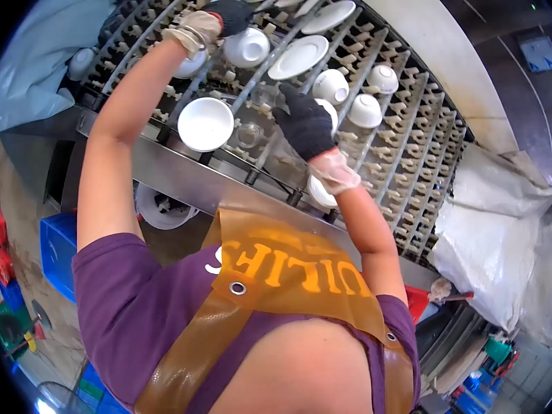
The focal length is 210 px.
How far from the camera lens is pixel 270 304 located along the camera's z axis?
0.18 m

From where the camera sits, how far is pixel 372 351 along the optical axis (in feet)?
0.50

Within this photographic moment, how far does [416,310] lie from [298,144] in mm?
927

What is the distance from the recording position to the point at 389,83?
428 millimetres

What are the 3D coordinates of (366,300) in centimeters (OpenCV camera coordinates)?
(10.2, 10.9, 21.1)

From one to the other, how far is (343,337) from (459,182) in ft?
2.66

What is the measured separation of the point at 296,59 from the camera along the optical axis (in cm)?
36.7

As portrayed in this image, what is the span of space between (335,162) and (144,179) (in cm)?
34.5

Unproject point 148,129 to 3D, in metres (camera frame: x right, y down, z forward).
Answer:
(-0.254, -0.150, 0.343)

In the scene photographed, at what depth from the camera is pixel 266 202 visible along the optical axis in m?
0.41

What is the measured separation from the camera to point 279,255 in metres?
0.25

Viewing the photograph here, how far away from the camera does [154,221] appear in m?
0.95

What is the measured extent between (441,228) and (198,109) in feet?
2.61

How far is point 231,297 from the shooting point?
0.17m

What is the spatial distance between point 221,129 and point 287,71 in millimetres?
189

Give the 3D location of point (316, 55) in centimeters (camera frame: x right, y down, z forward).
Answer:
(7.4, -30.0, 33.4)

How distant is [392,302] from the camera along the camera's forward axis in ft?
0.77

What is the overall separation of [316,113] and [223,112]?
0.15 m
